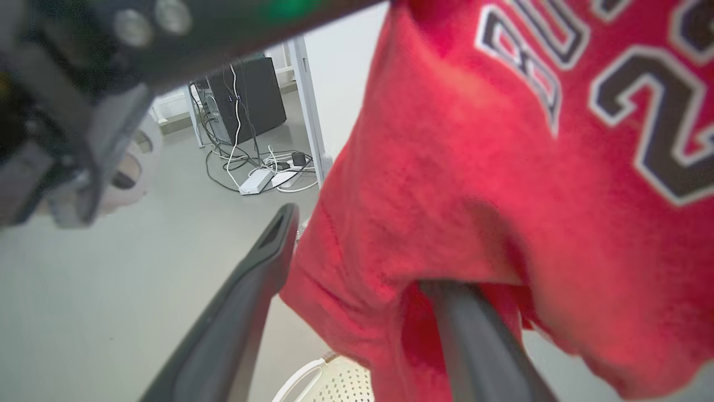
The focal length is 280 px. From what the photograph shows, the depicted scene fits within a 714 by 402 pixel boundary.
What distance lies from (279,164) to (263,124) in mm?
749

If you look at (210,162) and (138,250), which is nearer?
(138,250)

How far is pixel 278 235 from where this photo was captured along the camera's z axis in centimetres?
8.8

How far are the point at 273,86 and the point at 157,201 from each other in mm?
1155

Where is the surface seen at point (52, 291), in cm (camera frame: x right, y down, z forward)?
(-97.0, 29.6, 81.9)

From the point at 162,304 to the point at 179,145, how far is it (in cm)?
147.7

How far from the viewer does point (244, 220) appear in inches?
40.32

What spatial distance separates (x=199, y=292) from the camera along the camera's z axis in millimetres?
749

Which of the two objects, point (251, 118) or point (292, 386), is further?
point (251, 118)

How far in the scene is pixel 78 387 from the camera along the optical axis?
55.4 cm

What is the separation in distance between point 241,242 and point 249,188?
365 mm

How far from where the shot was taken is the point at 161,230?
1.030m

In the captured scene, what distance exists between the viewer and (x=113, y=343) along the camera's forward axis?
636mm

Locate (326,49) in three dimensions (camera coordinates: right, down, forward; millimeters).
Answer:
(-69, -364, 657)

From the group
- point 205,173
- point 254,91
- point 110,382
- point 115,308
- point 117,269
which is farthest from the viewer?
point 254,91

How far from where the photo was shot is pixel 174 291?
75.9cm

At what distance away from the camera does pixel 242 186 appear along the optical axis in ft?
4.003

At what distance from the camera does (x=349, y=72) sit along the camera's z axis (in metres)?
0.650

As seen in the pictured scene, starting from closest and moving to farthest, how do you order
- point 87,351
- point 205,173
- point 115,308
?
point 87,351 → point 115,308 → point 205,173

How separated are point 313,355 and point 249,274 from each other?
1.899 ft

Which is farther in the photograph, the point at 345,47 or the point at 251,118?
the point at 251,118

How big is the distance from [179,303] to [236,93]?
4.374 ft

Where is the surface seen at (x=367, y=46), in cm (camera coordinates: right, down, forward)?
(2.8, -33.4, 58.8)
